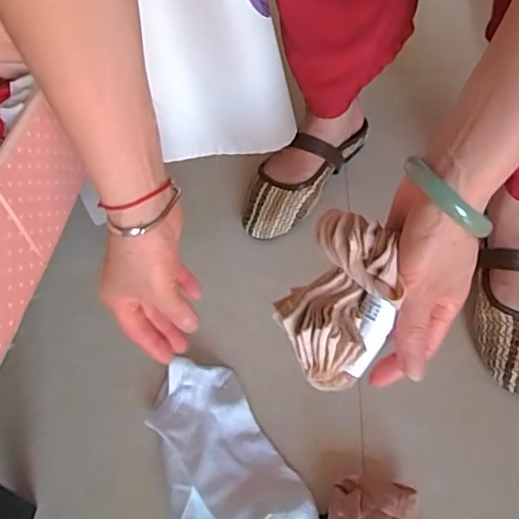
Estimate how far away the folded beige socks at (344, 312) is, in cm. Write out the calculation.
Endpoints: (390, 231), (308, 384)
Physical size ≈ 11.1 cm
Size in pixels = √((390 − 308)² + (384 − 231)²) = 174 px
Focal length ≈ 530 px
Depth = focal length × physical size / size in pixels = 530 × 11.1 / 174 = 33.8 cm
